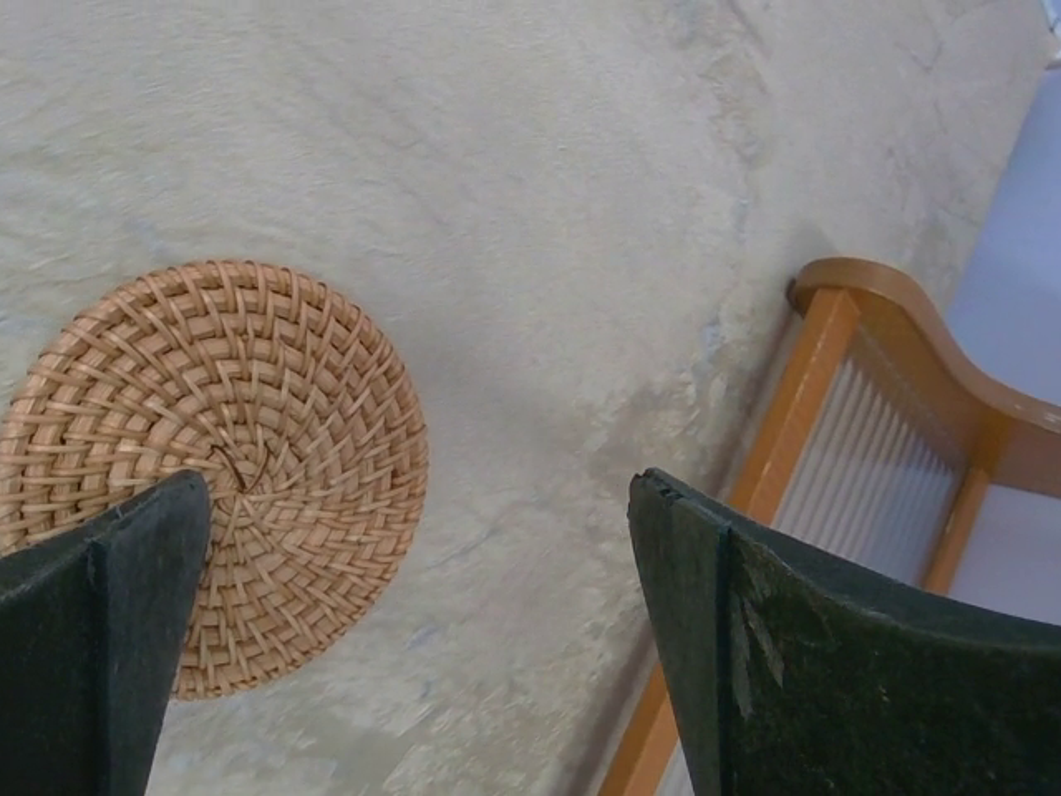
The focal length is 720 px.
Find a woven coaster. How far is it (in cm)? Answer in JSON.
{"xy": [222, 373], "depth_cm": 15.2}
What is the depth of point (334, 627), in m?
0.18
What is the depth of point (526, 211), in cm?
19.9
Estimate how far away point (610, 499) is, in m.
0.24
